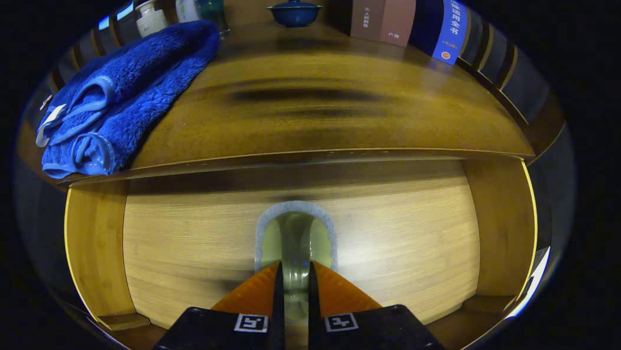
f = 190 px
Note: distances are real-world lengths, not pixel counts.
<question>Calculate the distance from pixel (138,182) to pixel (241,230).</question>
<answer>18.4 centimetres.</answer>
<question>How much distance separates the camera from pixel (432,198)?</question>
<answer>19.7 centimetres.</answer>
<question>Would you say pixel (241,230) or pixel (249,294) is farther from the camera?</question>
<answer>Pixel (241,230).</answer>
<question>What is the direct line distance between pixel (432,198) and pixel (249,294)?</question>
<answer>21.6 centimetres.</answer>
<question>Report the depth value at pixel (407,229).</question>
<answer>18.2 centimetres.</answer>
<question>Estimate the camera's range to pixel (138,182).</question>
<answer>19.4 centimetres.</answer>
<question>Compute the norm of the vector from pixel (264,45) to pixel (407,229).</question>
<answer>25.6 centimetres.</answer>
